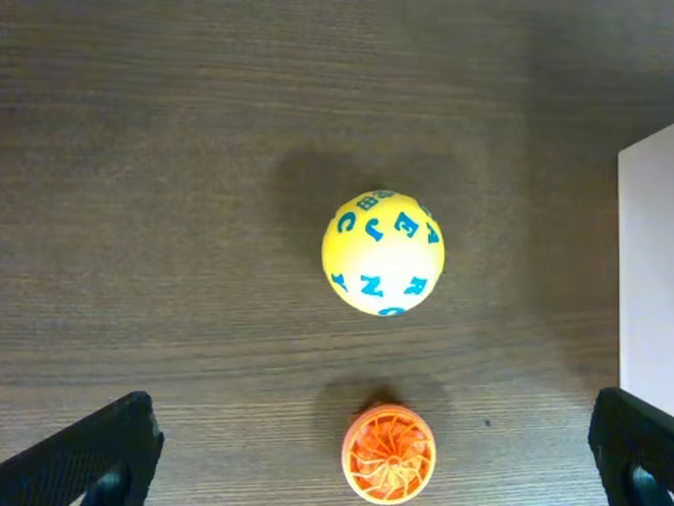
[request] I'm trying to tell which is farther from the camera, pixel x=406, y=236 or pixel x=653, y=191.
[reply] Pixel x=653, y=191
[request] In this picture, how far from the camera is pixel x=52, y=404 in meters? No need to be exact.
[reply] 0.27 metres
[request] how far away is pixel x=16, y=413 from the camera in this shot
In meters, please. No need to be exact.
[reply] 0.27 metres
